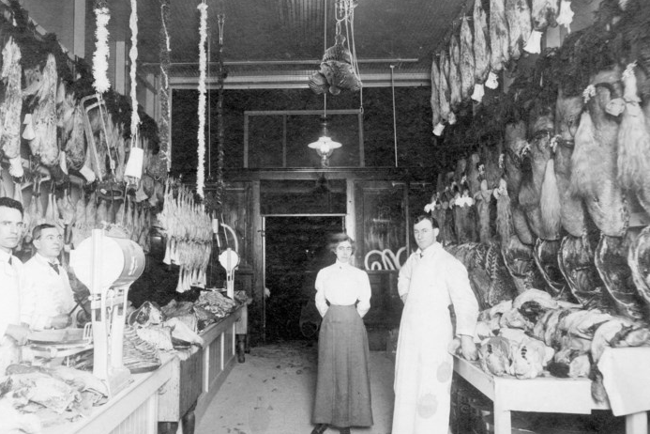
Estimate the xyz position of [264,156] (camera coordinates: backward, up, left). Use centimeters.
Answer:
(-912, 112, 112)

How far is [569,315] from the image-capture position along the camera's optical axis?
3539 millimetres

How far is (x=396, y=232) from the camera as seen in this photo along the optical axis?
28.7ft

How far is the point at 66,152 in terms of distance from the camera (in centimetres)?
463

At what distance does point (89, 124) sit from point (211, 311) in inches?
94.0

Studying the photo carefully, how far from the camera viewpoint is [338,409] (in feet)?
15.0

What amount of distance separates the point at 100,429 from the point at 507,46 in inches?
186

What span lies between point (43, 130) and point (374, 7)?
14.8 feet

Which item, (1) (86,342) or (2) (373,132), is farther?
(2) (373,132)

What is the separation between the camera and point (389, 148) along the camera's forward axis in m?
9.06

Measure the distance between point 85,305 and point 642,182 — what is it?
160 inches

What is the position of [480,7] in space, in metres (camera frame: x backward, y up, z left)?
(-5.70, 2.37, -1.75)

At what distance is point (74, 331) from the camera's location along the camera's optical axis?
3.00 meters

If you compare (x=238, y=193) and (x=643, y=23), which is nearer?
(x=643, y=23)

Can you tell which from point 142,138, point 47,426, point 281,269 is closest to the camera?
point 47,426

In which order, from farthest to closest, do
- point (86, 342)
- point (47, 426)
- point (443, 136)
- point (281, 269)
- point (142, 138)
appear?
1. point (281, 269)
2. point (443, 136)
3. point (142, 138)
4. point (86, 342)
5. point (47, 426)

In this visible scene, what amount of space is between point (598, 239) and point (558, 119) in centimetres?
101

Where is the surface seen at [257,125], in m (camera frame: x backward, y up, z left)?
(-9.21, 1.72, 1.28)

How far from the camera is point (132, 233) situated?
20.2 ft

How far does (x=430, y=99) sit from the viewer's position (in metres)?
9.18

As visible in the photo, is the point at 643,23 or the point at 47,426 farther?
the point at 643,23

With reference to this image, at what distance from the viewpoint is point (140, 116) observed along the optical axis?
640 cm

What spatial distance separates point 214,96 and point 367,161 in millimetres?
3188
